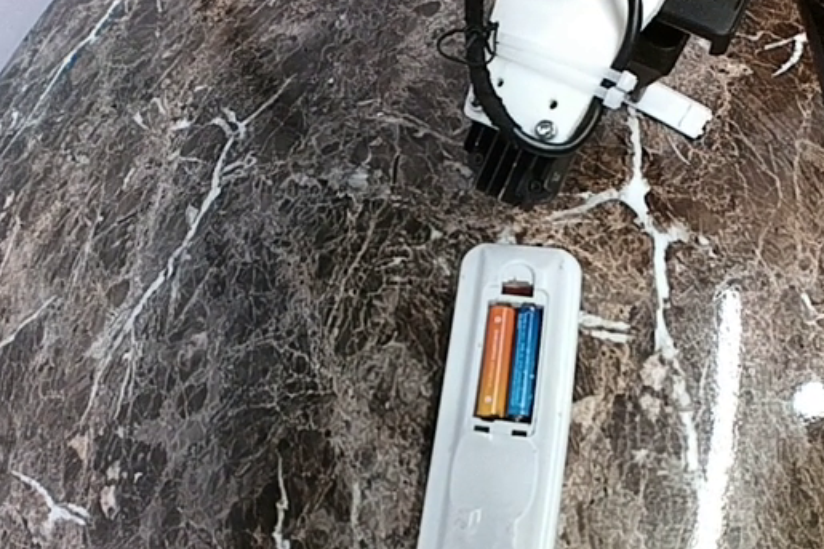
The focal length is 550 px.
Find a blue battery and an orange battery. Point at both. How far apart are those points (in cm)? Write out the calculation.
Blue battery: at (528, 325), depth ≈ 20.4 cm
Orange battery: at (492, 397), depth ≈ 19.7 cm
Gap across the image ≈ 3.0 cm
Depth gap = 20.4 − 19.7 = 0.7 cm
Straight-line distance = √(gap across the image² + depth gap²) = √(3.0² + 0.7²) = 3.1 cm
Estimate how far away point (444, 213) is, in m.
0.248
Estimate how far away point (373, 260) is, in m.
0.246
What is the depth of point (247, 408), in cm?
23.1
